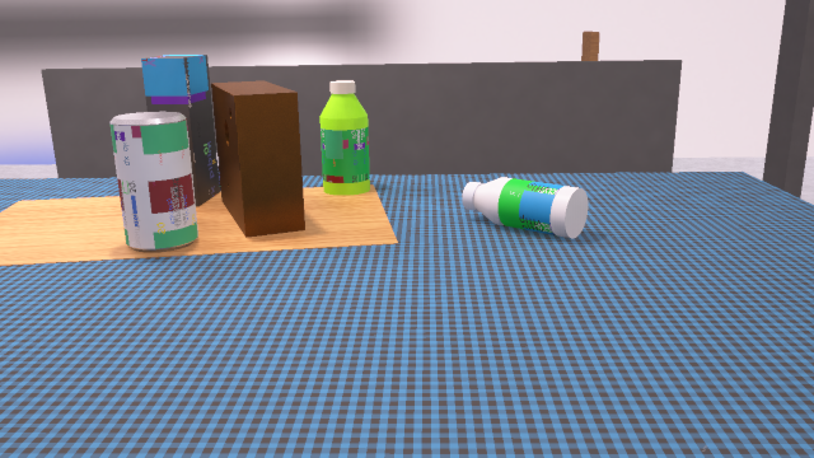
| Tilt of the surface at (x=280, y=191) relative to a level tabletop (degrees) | 90 |
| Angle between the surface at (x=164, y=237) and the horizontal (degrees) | 90 |
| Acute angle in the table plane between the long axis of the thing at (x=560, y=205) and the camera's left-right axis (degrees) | 39 |
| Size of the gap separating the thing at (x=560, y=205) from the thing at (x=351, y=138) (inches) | 7 |
